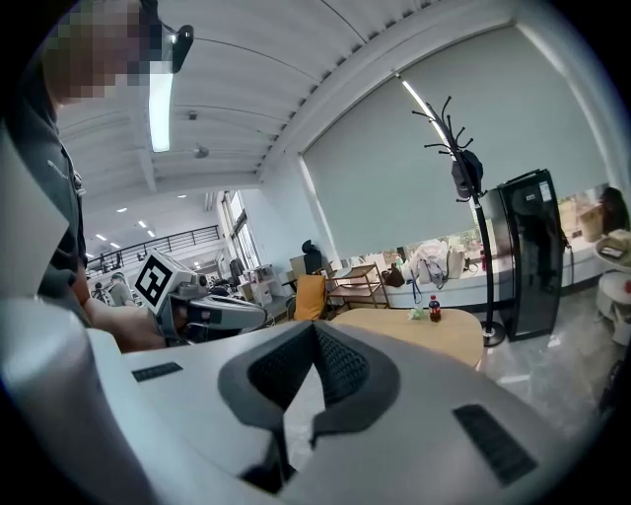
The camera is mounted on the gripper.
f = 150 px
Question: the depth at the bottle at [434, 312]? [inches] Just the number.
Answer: 25.9

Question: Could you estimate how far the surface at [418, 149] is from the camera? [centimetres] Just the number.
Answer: 114.9

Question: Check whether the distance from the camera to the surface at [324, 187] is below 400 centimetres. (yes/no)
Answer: yes

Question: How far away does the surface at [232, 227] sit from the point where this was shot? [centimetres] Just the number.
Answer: 557.3

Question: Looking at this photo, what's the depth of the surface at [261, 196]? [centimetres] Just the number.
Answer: 306.1

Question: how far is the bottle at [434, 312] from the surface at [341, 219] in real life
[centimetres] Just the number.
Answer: 162.5

